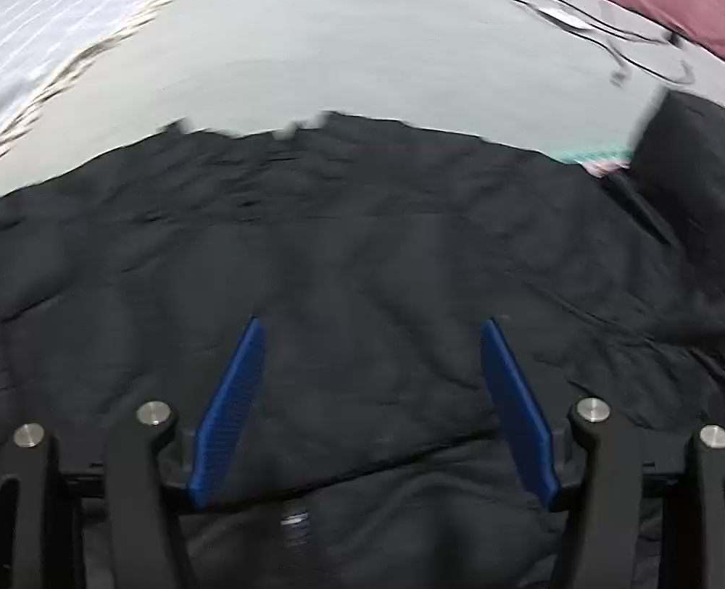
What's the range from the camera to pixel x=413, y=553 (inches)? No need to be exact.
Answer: 6 inches
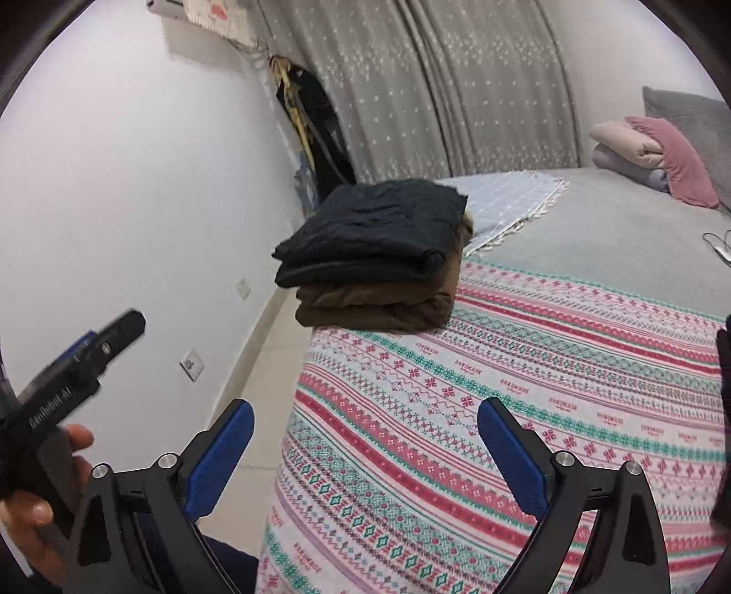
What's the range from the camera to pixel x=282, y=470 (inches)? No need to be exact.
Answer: 13 inches
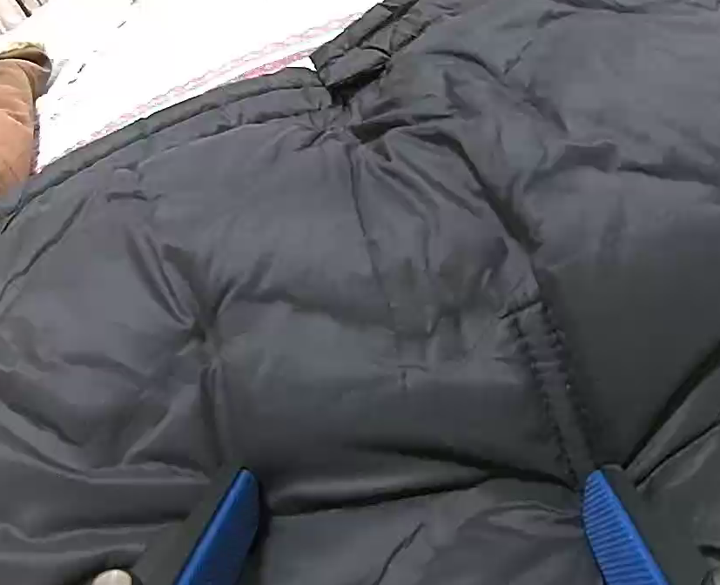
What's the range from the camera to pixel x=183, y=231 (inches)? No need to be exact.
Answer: 6 inches
